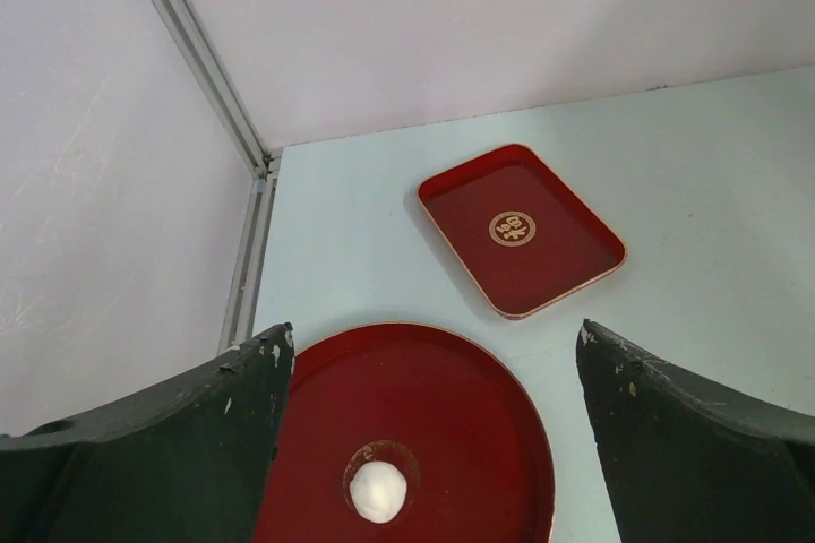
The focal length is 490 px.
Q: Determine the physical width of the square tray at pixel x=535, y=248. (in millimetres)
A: 165
